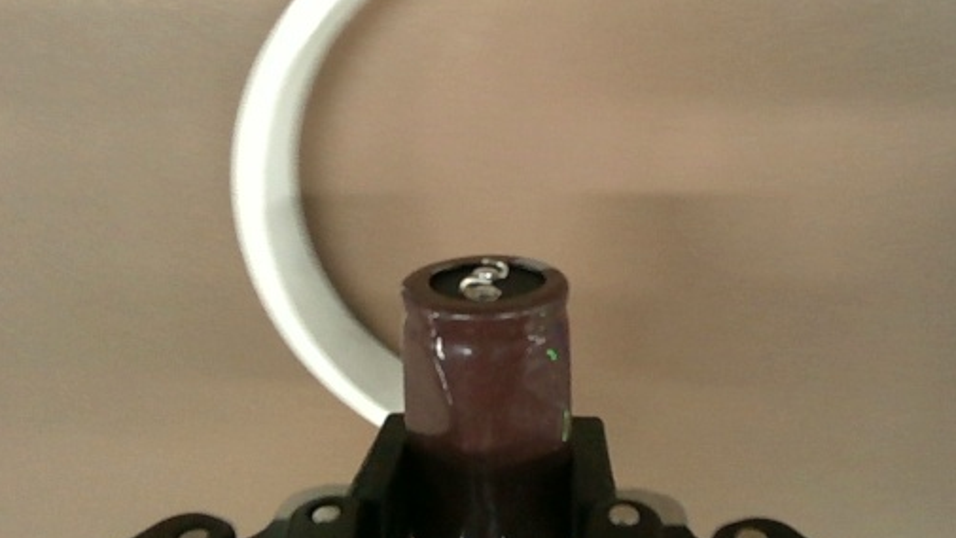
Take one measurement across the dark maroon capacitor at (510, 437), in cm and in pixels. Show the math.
True span ≈ 2.9 cm
Edges: (407, 437), (568, 437)
Span in the image = 568 - 407 = 161 px
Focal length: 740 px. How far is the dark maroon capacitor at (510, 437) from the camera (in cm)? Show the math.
Depth = focal length * true span / span in the image = 740 * 2.9 / 161 = 13.3 cm
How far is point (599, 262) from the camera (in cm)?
22.6
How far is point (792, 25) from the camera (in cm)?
20.1
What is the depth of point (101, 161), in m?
0.226
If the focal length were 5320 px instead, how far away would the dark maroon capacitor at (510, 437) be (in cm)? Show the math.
Depth = focal length * true span / span in the image = 5320 * 2.9 / 161 = 95.8 cm
